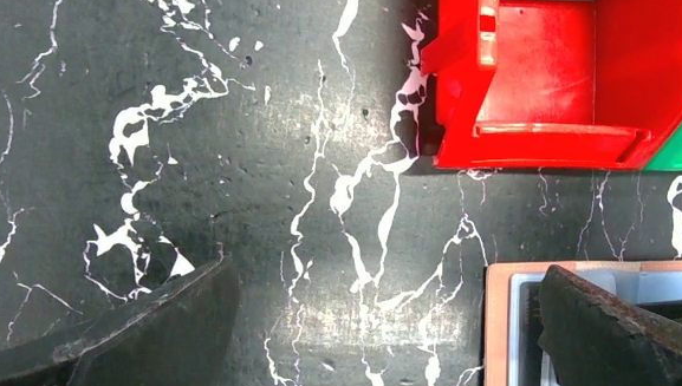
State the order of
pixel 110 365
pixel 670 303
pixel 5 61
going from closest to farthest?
pixel 110 365
pixel 5 61
pixel 670 303

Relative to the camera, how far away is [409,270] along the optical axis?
0.908 ft

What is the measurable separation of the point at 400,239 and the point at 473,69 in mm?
106

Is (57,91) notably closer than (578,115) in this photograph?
Yes

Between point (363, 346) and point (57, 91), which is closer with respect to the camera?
point (57, 91)

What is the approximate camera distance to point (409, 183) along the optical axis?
0.276 metres

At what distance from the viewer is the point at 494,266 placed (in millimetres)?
283

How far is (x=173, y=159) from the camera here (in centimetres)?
25.7

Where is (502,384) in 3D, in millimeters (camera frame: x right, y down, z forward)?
(93, 110, 281)

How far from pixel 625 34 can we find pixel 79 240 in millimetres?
297

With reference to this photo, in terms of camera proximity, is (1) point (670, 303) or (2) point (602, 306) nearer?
(2) point (602, 306)

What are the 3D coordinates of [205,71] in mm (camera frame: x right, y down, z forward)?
(-65, -59, 259)

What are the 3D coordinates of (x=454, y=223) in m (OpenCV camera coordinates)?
(0.064, 0.017, 0.280)

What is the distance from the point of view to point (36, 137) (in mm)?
248

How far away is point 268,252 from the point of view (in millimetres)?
265

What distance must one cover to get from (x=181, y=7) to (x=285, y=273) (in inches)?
5.49

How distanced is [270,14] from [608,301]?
0.216 m

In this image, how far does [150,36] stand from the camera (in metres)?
0.255

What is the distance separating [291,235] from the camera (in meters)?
0.267

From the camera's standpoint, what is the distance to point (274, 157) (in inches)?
10.42

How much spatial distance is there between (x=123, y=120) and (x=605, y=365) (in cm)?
23.1

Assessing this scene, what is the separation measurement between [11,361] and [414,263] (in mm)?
217

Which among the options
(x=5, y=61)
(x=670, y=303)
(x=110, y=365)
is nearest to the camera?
(x=110, y=365)
